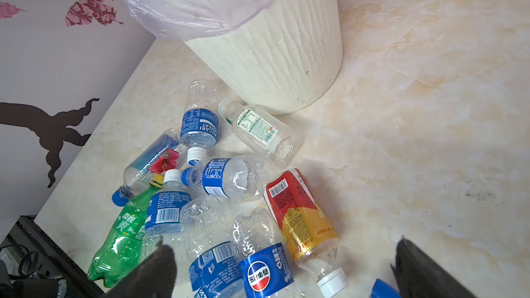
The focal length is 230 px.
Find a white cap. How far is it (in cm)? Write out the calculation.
Pixel: (333, 282)
Endpoints: (321, 291), (345, 275)
Size in the image = √((345 − 321)² + (291 − 275)²) = 29 px
Actual size ≈ 2.9 cm
Depth = focal length × actual size / size in the image = 230 × 2.9 / 29 = 23.0 cm
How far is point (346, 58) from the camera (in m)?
0.41
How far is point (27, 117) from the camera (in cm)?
56.4
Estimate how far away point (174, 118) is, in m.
0.52
